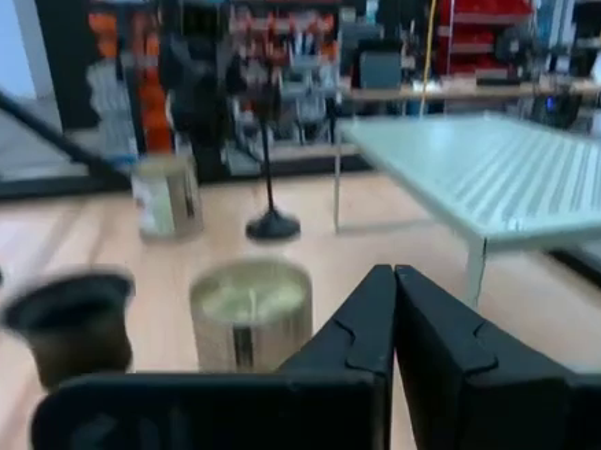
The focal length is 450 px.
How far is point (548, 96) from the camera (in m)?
2.636
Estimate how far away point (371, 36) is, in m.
2.334
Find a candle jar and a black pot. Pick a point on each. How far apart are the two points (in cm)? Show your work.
Candle jar: at (251, 297), depth ≈ 29.4 cm
Black pot: at (65, 317), depth ≈ 12.4 cm
Offset in the image plane ≈ 3.3 cm
Depth offset = 29.4 − 12.4 = 17.0 cm
Straight-line distance = √(offset in the image plane² + depth offset²) = √(3.3² + 17.0²) = 17.3 cm
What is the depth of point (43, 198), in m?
0.650
